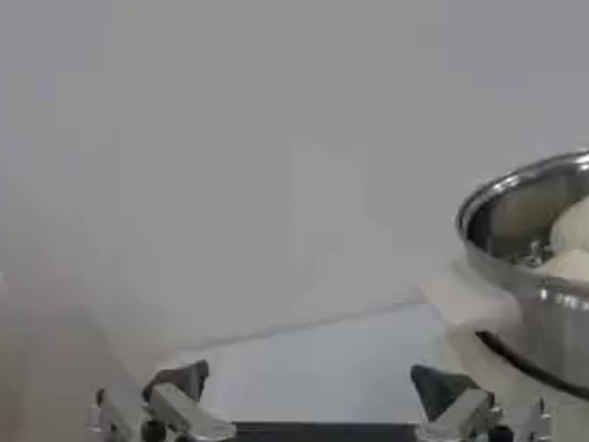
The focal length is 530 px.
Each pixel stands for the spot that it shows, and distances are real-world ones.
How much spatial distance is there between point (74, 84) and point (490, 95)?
52.0 centimetres

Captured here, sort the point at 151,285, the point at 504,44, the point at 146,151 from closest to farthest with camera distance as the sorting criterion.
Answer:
the point at 504,44 < the point at 146,151 < the point at 151,285

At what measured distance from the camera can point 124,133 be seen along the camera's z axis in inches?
27.43

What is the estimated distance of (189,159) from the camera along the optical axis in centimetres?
70.1

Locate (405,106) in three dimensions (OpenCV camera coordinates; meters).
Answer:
(0.137, -0.140, 0.658)

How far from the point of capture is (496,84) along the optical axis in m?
0.639

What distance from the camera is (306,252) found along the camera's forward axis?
2.404 ft

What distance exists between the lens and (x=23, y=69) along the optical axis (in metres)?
0.678

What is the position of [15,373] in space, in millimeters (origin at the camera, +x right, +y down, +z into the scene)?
(-454, 248, 837)

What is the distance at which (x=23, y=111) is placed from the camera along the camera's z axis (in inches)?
27.38

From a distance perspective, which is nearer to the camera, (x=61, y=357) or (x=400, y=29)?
(x=400, y=29)

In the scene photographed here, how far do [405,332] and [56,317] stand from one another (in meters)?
0.521

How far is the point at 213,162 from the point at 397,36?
0.277 m

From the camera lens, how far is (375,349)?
661 millimetres

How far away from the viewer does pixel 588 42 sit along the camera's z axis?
2.013 ft

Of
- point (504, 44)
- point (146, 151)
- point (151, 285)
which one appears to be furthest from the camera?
point (151, 285)

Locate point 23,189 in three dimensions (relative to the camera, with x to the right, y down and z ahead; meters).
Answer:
(-0.379, -0.043, 0.731)

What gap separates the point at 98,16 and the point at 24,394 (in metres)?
0.608

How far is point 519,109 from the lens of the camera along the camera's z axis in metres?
0.646

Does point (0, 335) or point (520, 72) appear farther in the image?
point (0, 335)

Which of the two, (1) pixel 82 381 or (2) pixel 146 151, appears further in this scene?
(1) pixel 82 381

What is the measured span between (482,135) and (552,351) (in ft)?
1.339

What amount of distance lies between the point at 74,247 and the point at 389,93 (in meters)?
0.485
